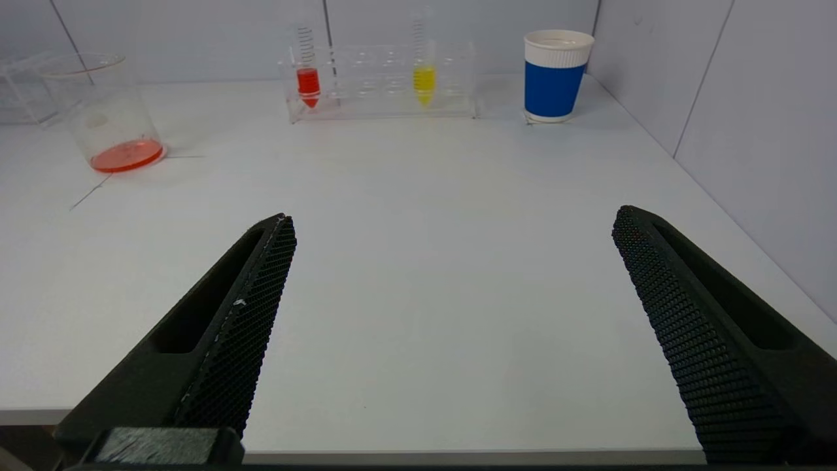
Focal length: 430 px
To grasp the blue paper cup, the gripper must open about 6 cm.
The longest measurement of the blue paper cup is around 11 cm.
From where the picture was taken, the blue paper cup is about 50 cm away.
